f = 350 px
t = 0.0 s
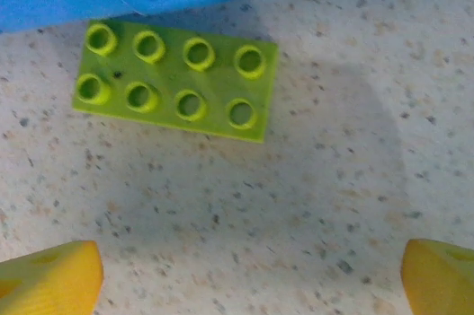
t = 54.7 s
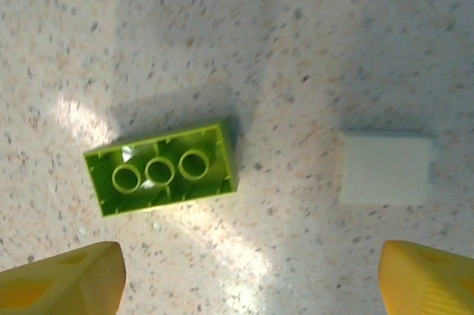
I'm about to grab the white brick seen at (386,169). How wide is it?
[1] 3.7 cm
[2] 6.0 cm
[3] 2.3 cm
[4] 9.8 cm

[1]

